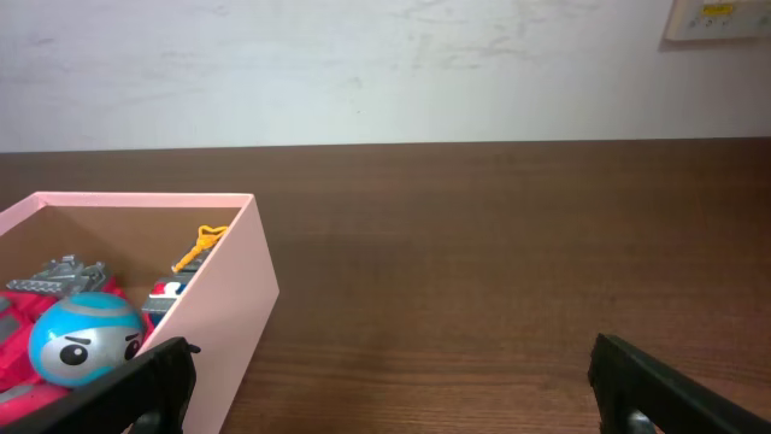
Query: The blue ball at pixel (87, 336) is on the left or the right of the end effector?
Result: Left
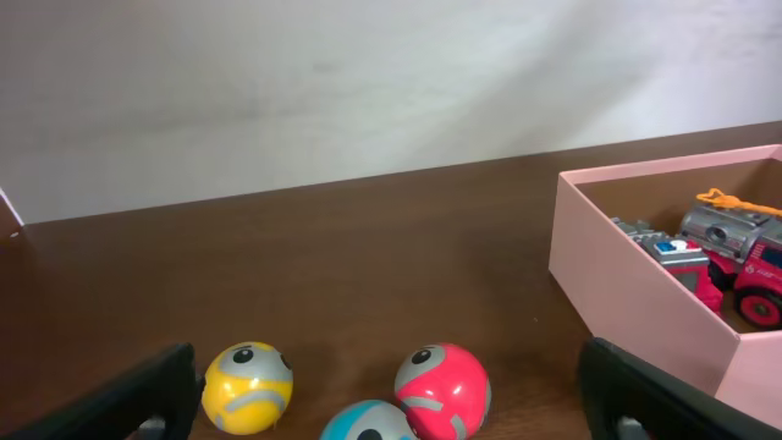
Query: The blue ball at pixel (370, 421) is on the left or the right of the end effector?
Result: Left
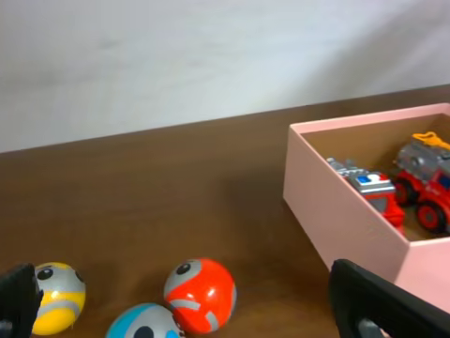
Query: The red toy truck at pixel (441, 178) is on the left or the right of the end effector?
Result: Right
